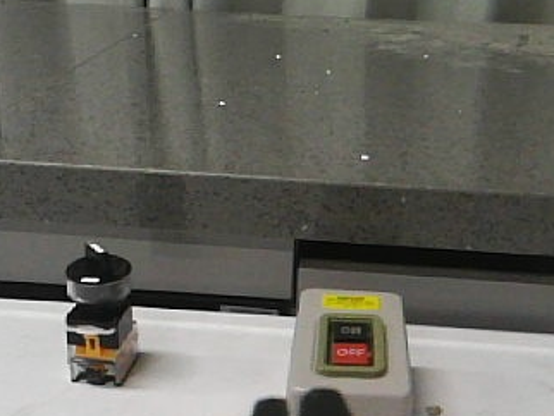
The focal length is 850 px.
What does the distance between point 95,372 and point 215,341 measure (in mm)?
80

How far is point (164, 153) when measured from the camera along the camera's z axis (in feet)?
1.77

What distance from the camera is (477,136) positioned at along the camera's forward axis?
59.5 cm

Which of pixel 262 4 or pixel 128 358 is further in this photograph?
pixel 262 4

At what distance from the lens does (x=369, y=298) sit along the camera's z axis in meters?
0.45

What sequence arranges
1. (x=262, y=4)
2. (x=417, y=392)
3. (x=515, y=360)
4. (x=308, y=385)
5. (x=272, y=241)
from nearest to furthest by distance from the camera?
(x=308, y=385)
(x=417, y=392)
(x=515, y=360)
(x=272, y=241)
(x=262, y=4)

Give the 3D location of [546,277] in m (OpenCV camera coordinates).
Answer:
(0.164, 0.043, 0.515)

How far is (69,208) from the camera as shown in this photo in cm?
52.0

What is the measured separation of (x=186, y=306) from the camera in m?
0.55

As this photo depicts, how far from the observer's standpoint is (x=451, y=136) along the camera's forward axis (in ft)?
1.95

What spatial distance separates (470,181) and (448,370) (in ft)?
0.37

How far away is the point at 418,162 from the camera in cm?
53.7

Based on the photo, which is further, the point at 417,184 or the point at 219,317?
the point at 219,317

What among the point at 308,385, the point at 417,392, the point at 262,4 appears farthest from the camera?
the point at 262,4

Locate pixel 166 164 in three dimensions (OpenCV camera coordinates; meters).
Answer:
(-0.068, -0.027, 0.521)

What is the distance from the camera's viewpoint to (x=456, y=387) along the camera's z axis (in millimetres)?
466

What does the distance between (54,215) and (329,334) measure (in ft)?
0.67

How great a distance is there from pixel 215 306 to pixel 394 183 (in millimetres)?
145

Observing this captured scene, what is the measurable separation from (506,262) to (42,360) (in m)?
0.28

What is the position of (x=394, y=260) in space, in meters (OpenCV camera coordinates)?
(0.073, 0.033, 0.524)

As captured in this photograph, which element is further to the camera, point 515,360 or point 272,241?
point 272,241

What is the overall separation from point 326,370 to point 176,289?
0.609ft

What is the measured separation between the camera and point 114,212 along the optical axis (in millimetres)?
518
